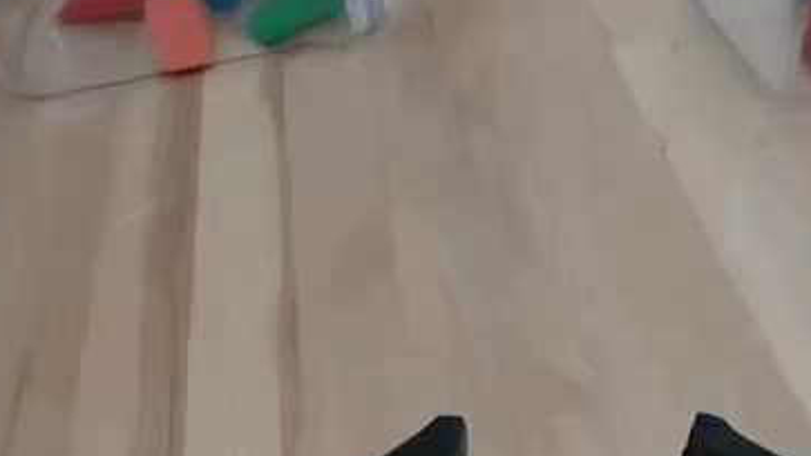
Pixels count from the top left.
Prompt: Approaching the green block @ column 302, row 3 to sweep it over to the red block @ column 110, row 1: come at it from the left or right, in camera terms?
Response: Right.

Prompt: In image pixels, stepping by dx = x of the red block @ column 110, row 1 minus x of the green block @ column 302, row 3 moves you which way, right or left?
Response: Left.

